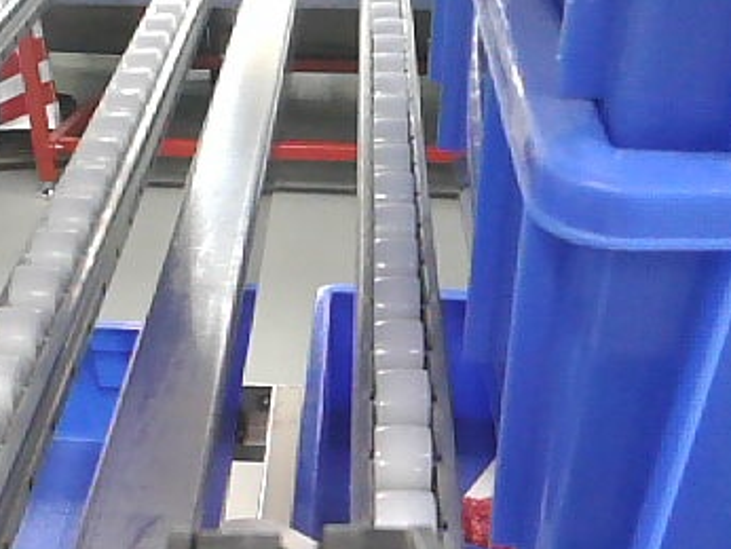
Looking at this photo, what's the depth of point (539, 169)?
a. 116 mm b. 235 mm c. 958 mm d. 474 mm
b
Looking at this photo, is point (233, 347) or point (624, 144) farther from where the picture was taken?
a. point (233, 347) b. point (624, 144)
a
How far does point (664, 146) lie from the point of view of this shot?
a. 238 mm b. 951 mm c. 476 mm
a
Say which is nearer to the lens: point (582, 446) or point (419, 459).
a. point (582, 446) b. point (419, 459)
a
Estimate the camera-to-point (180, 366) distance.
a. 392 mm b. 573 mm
a
